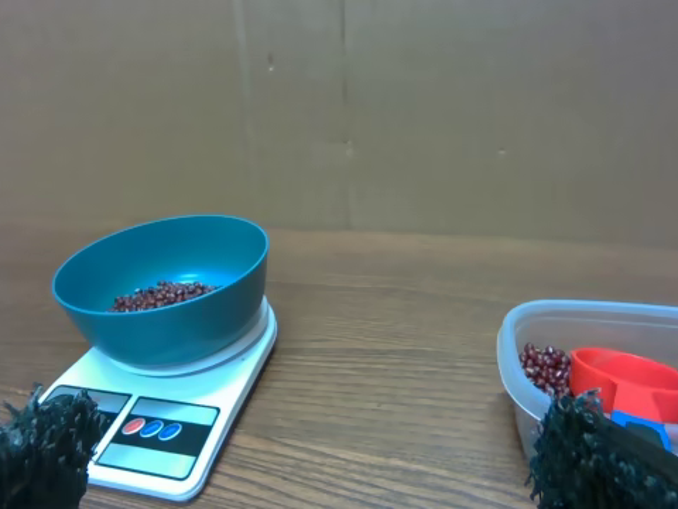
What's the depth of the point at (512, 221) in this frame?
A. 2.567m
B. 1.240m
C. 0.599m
C. 0.599m
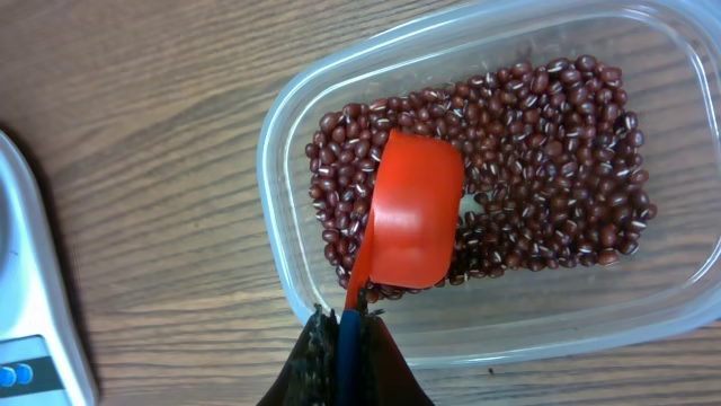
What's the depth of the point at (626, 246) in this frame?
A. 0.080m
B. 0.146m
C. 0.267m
B. 0.146m
